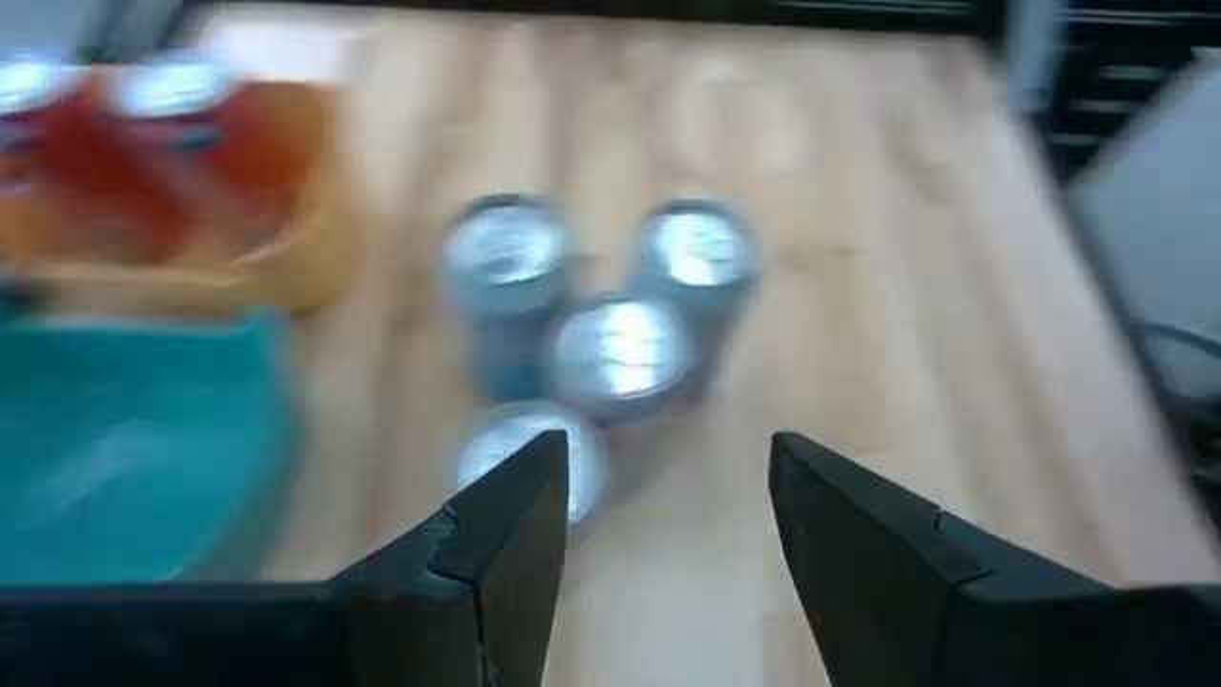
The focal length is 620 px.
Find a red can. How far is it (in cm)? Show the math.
Position in the image: (187, 104)
Endpoints: (179, 170), (260, 92)
Size in the image = sqrt((260 - 179)**2 + (170 - 92)**2) = 112 px
Actual size ~ 6.2 cm
Distance from the camera = focal length * actual size / size in the image = 620 * 6.2 / 112 = 34.3 cm
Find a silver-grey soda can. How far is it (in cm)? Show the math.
Position in the image: (506, 258)
Endpoints: (447, 297), (569, 297)
Size in the image = 569 - 447 = 122 px
Actual size ~ 5.6 cm
Distance from the camera = focal length * actual size / size in the image = 620 * 5.6 / 122 = 28.5 cm
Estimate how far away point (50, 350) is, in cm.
34.4
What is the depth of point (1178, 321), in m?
0.430
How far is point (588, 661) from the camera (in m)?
0.310
